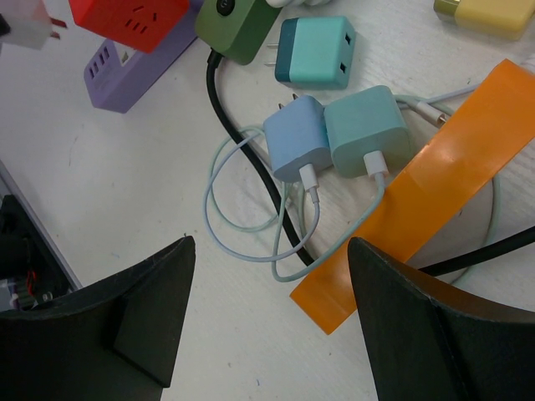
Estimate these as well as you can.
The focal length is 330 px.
**Question:** Along the line the hand is pointing, how far ahead of the fingertips does the orange strip lie?
A) 0.033 meters
B) 0.072 meters
C) 0.340 meters
D) 0.157 meters
**Answer:** A) 0.033 meters

**Question:** How far is the orange strip laterally from where the fingertips are?
A) right: 0.095 meters
B) left: 0.095 meters
**Answer:** A) right: 0.095 meters

